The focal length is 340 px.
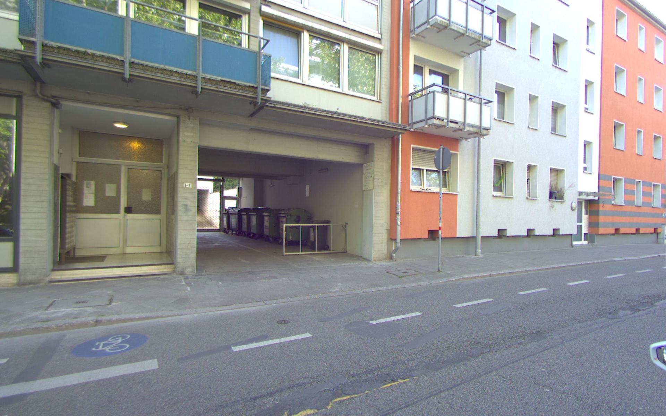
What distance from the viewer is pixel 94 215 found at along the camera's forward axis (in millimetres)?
8690

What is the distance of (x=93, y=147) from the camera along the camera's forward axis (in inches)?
341

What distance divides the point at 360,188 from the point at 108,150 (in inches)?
275

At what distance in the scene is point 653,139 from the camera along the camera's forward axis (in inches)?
814

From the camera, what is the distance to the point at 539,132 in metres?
14.2

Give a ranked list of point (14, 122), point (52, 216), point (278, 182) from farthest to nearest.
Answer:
point (278, 182)
point (52, 216)
point (14, 122)

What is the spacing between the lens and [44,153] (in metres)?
6.27

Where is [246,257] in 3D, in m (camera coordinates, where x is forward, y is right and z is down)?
(9.41, -2.45, 1.25)

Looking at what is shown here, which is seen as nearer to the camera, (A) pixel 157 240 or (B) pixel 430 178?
(A) pixel 157 240

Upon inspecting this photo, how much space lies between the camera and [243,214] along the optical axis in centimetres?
1740

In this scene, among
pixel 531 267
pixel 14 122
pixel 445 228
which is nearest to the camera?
pixel 14 122

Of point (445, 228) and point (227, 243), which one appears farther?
point (227, 243)

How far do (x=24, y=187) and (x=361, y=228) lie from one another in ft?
25.5

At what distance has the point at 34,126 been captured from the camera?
6193 millimetres

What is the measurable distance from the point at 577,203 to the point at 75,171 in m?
20.1

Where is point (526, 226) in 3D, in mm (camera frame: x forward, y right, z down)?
(14223, 7933, 621)

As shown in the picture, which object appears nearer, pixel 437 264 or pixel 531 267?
pixel 437 264

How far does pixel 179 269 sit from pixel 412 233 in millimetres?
6664

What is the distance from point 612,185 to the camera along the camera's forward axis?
18.3m

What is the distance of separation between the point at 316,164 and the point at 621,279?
984cm

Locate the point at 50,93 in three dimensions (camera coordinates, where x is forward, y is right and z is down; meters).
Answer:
(6.32, -5.29, -2.08)

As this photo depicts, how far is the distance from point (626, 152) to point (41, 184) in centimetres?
2449

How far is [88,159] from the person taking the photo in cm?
860
